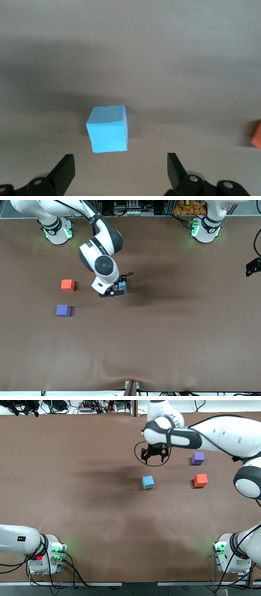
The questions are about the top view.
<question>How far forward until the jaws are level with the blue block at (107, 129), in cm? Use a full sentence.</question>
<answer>The forward distance from the fingertips along the tool axis to the blue block at (107, 129) is 8.0 centimetres.</answer>
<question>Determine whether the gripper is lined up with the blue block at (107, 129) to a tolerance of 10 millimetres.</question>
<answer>no</answer>
